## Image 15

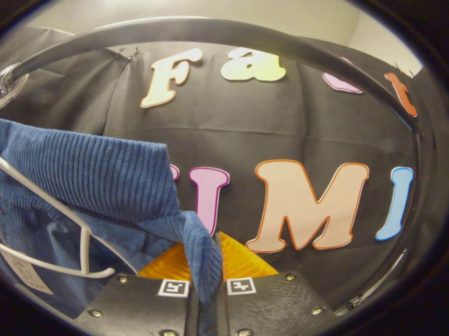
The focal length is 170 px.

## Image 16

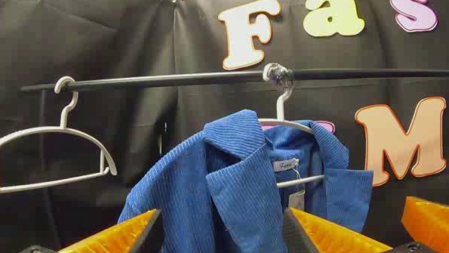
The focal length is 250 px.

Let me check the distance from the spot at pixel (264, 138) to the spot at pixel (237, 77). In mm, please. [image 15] Approx. 295mm.
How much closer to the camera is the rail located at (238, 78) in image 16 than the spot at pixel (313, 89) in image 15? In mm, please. 136mm.
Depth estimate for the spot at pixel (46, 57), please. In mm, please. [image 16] Approx. 512mm.
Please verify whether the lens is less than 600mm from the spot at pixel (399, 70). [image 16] Yes.
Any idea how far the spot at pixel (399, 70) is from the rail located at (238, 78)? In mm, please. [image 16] Approx. 278mm.
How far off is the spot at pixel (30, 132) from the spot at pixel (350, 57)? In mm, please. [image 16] Approx. 843mm.
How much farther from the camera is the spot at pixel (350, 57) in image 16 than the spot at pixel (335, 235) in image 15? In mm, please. 308mm.
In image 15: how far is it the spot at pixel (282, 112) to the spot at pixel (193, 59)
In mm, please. Approx. 487mm.
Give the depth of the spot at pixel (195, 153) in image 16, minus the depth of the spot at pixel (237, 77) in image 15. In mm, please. -303mm.
